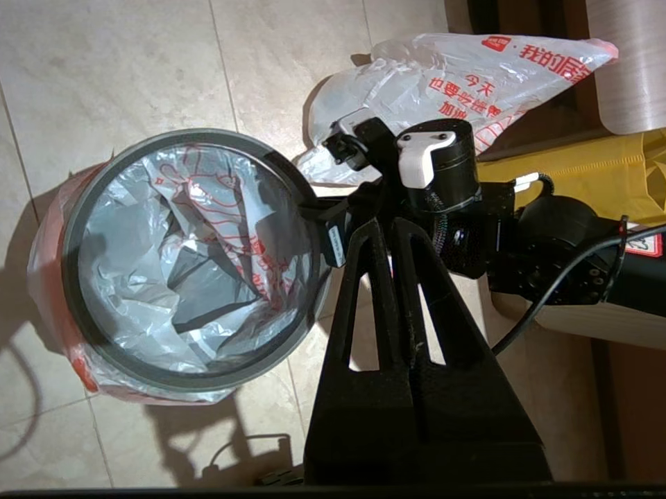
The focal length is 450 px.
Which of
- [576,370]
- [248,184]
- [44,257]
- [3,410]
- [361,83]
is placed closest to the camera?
[44,257]

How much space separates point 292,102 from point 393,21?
0.29 meters

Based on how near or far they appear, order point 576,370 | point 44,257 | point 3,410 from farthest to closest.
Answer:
point 576,370, point 3,410, point 44,257

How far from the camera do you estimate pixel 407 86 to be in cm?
70.6

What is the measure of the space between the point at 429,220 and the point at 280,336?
0.816ft

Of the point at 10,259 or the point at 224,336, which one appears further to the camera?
the point at 10,259

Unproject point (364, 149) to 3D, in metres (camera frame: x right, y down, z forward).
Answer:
(0.025, -0.081, 0.363)

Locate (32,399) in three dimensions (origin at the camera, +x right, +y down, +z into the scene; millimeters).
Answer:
(-417, 208, 629)

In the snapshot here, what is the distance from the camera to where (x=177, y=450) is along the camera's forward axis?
71.4 centimetres

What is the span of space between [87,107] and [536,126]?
0.93m

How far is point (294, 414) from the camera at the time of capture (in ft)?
2.65

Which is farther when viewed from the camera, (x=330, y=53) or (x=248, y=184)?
(x=330, y=53)

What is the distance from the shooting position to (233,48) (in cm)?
75.9

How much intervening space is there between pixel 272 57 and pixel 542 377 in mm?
984

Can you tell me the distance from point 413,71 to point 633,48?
0.31 m

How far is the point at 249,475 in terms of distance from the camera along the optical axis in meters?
0.77

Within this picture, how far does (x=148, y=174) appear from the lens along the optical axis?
43.5cm

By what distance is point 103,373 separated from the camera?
1.344 ft

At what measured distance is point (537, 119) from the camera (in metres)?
1.06

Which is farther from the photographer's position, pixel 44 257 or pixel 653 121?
pixel 653 121

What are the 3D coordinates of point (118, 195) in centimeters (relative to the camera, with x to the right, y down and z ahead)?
(-19.9, -5.1, 42.3)

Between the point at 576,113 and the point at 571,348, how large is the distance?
611 mm

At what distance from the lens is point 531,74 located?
629mm
